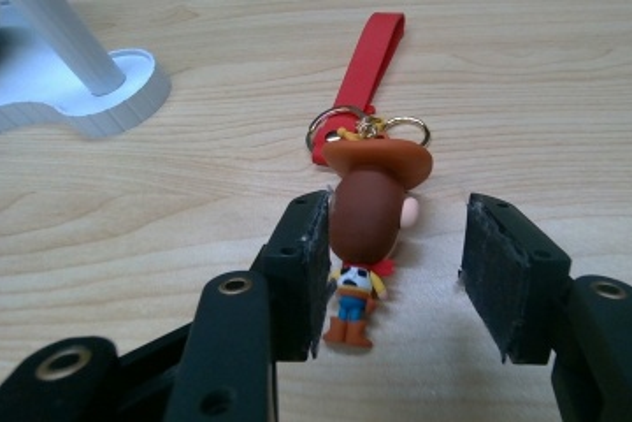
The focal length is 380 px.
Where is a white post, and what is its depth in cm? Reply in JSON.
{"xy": [102, 65], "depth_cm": 20.0}
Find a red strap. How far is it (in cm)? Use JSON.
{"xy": [381, 34], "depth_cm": 20.1}
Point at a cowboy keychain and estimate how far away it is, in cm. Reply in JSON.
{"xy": [381, 164], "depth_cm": 12.4}
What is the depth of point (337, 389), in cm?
12.0
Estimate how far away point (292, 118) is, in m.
0.19
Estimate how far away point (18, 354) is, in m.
0.14
